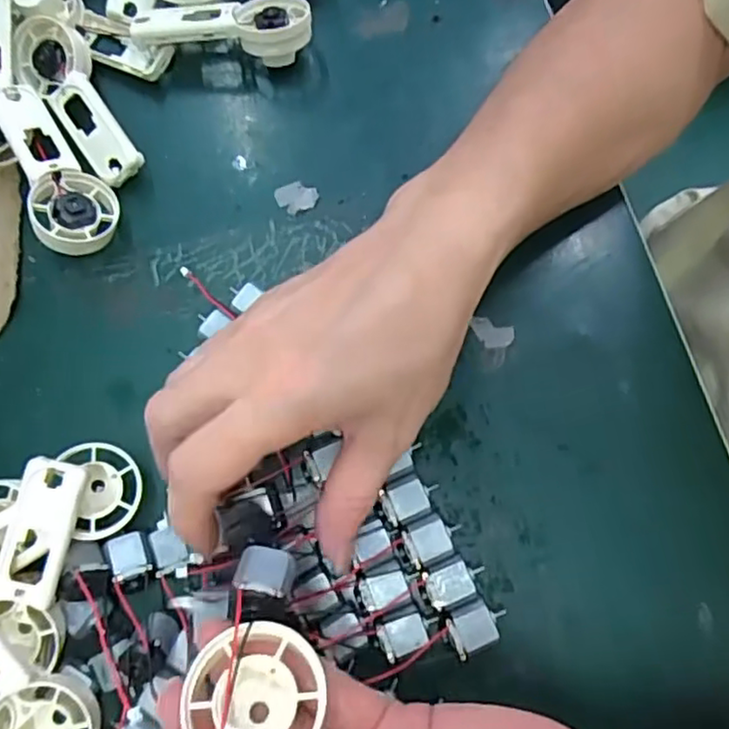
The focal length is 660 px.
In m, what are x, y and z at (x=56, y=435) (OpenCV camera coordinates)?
(-0.145, 0.033, 0.314)

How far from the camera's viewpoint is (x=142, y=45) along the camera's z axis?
1.106 ft

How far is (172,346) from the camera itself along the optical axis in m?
0.327

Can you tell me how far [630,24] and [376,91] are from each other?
0.135 metres

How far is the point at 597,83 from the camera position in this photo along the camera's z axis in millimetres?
266

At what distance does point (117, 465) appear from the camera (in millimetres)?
296

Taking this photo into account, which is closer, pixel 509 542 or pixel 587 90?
pixel 587 90

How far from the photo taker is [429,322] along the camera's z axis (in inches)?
9.26

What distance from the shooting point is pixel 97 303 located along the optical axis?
33.2cm

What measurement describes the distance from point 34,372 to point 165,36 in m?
0.183

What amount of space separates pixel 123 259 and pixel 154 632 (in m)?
0.177

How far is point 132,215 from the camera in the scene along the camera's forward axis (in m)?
0.335

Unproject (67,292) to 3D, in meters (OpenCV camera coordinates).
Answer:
(-0.151, -0.037, 0.332)

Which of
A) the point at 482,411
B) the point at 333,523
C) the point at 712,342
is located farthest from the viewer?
the point at 712,342

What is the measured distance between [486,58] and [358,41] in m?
0.074

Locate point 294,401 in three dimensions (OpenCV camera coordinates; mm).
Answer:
(-24, 12, 224)

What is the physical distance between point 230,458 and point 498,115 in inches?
6.94

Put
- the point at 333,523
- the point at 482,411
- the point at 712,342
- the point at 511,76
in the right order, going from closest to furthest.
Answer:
1. the point at 333,523
2. the point at 511,76
3. the point at 482,411
4. the point at 712,342

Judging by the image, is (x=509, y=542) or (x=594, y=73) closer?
(x=594, y=73)

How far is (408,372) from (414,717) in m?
0.115

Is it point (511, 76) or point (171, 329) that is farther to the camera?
point (171, 329)

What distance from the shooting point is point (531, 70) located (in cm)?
28.0

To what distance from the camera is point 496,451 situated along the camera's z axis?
31.4 cm
